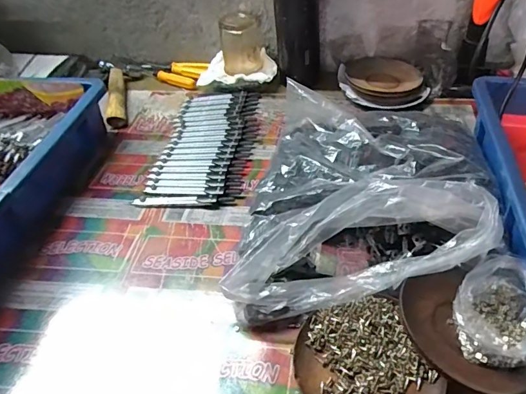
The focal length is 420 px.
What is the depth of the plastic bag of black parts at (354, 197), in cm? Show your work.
Opposite edges: (240, 239), (502, 238)
True size ~ 27.2 cm
Size in pixels = sqrt((502 - 240)**2 + (239 - 238)**2) = 262 px
Depth = focal length * true size / size in pixels = 420 * 27.2 / 262 = 43.6 cm
